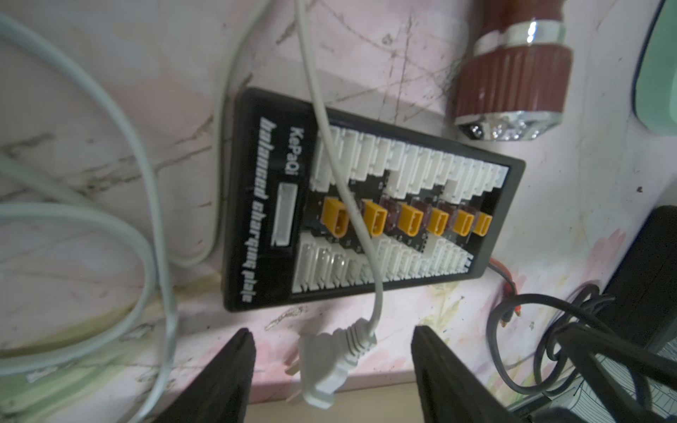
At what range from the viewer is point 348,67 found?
0.089 metres

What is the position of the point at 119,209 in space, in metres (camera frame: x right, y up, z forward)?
(-0.066, -0.001, 0.073)

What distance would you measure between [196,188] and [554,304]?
0.246 meters

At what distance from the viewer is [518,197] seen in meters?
0.169

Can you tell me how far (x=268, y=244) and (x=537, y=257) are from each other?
0.249 metres

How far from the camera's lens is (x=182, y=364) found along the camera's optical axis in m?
0.099

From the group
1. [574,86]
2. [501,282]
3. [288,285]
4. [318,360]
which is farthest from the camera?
[501,282]

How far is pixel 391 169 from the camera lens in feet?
0.304

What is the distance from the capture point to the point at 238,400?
8.2 cm

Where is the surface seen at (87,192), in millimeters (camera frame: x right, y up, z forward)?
(-71, 4, 69)

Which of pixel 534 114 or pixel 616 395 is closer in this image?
pixel 534 114

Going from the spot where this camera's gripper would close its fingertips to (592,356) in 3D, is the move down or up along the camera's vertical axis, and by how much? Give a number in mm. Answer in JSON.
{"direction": "down", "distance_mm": 26}

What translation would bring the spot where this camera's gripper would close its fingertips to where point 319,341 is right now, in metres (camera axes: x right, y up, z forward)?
(-0.007, -0.011, 0.019)

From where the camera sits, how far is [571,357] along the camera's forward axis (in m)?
0.134

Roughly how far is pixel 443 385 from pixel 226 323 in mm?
85

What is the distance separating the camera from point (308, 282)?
0.092 metres

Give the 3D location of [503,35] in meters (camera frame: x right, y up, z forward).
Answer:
(0.064, 0.060, 0.089)

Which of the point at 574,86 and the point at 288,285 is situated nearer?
the point at 288,285

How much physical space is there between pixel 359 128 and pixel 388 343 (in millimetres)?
138

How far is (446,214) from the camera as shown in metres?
0.107

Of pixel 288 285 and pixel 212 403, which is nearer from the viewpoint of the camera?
pixel 212 403

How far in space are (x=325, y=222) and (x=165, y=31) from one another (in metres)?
0.070

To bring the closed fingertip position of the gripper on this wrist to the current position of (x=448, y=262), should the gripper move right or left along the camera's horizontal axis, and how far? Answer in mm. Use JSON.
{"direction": "right", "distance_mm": 60}

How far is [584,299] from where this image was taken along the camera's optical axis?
0.960 feet

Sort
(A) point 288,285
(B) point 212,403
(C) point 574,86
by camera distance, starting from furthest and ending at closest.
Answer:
1. (C) point 574,86
2. (A) point 288,285
3. (B) point 212,403

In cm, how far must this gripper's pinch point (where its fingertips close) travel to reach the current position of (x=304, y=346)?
3.0
